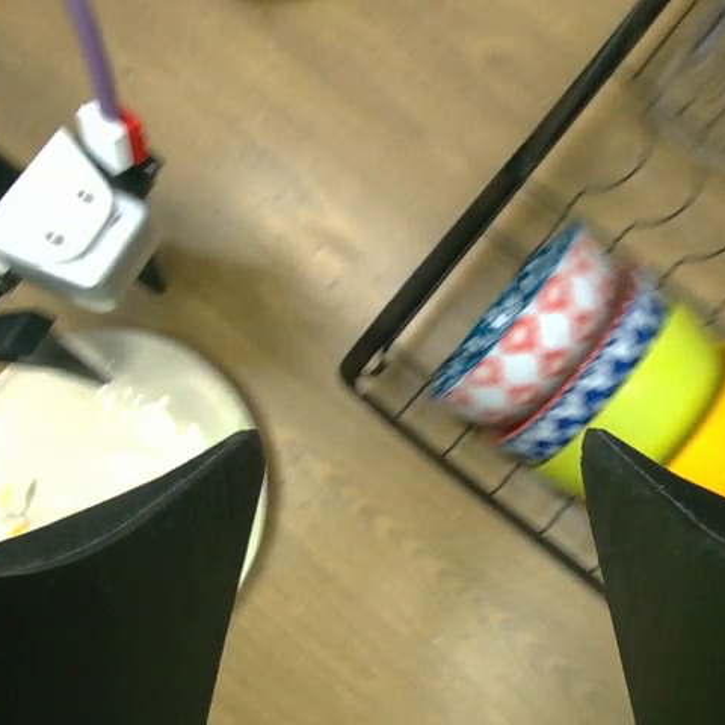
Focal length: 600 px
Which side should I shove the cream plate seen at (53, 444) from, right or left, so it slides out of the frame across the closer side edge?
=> right
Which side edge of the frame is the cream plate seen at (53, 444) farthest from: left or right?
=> right
